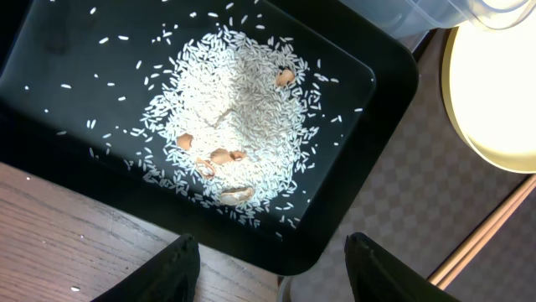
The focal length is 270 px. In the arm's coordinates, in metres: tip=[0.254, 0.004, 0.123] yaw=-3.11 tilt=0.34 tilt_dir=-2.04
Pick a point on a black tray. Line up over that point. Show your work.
Black tray: at (56, 57)
Where the gripper would land: (242, 168)
Error right in the image ≈ -0.131 m
Error up in the image ≈ 0.081 m
Image right, in the arm's axes = (cos(yaw), sin(yaw)) = (cos(-3.11), sin(-3.11)) = (-1.000, -0.032)
Image up, in the arm's axes = (-sin(yaw), cos(yaw)) = (0.032, -1.000)
Move = error right * image right + error up * image up = -0.131 * (-1.000, -0.032) + 0.081 * (0.032, -1.000) = (0.134, -0.077) m
New position = tip + move = (0.254, 0.004) + (0.134, -0.077) = (0.388, -0.073) m
Length of the move = sqrt(0.134^2 + (-0.077)^2) = 0.155 m
Lined up already (within 0.02 m)? 0.155 >= 0.02, so no
